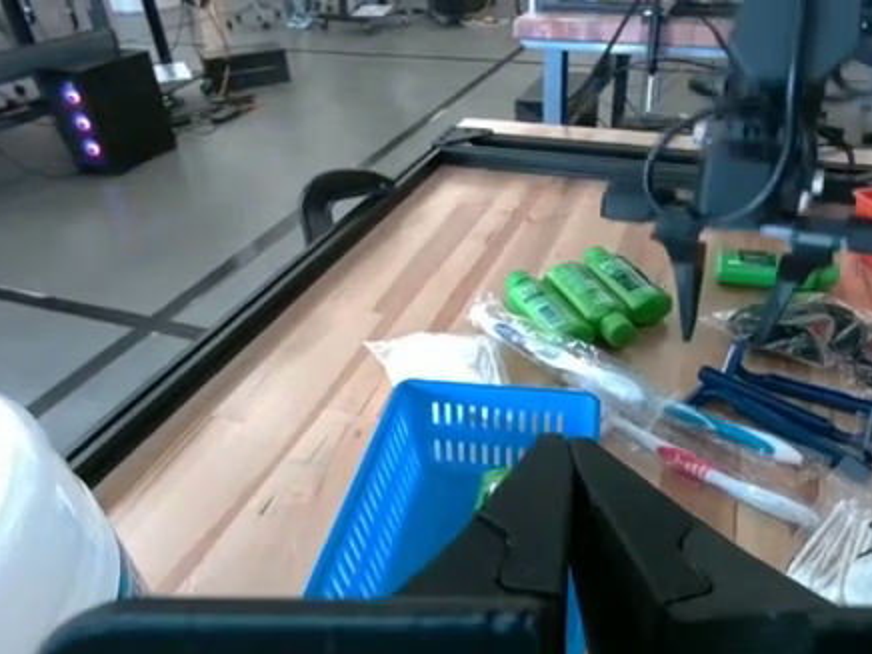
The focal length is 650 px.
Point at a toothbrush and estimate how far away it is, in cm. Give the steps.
Position in the image: (679, 459)
Opposite edges: (617, 429), (817, 524)
Size in the image = sqrt((817 - 617)^2 + (524 - 429)^2) = 221 px
Actual size ≈ 12.1 cm
Depth = focal length * actual size / size in the image = 650 * 12.1 / 221 = 35.6 cm
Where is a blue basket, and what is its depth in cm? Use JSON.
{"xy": [457, 431], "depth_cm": 37.3}
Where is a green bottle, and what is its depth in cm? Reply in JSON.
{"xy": [649, 303], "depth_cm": 49.5}
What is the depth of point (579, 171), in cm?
77.5
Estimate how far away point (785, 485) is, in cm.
37.5
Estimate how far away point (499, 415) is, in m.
0.365
